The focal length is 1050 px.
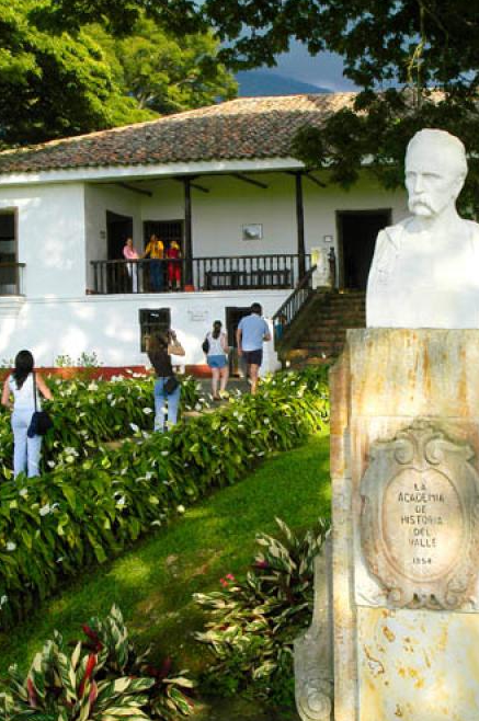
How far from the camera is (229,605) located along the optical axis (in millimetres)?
6316

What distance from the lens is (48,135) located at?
3132 centimetres

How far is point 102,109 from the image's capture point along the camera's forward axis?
30.3 metres

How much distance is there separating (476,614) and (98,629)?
2.51 metres

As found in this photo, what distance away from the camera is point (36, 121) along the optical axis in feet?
101

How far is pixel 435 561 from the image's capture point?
154 inches

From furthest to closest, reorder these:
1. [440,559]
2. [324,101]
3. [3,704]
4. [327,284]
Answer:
[324,101], [327,284], [3,704], [440,559]

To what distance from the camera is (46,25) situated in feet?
35.8

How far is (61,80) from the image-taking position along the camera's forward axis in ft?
94.9

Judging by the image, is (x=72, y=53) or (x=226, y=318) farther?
(x=72, y=53)

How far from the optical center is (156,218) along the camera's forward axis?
27114 mm

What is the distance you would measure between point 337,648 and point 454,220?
5.76 ft

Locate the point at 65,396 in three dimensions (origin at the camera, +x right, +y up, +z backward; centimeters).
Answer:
(-217, -44, -1301)

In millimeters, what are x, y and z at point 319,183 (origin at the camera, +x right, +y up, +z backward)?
(1933, 4275, -25340)

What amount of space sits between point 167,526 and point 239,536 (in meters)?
0.86

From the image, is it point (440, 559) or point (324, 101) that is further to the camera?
point (324, 101)

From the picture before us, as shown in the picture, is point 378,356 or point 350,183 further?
point 350,183

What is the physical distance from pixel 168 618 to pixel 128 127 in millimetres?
22110

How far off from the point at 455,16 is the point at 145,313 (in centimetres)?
1478

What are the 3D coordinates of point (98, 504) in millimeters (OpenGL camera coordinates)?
(-1044, -1064, -7713)

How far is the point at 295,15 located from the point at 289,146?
12080 millimetres

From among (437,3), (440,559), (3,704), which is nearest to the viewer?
(440,559)

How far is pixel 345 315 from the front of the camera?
21.7m
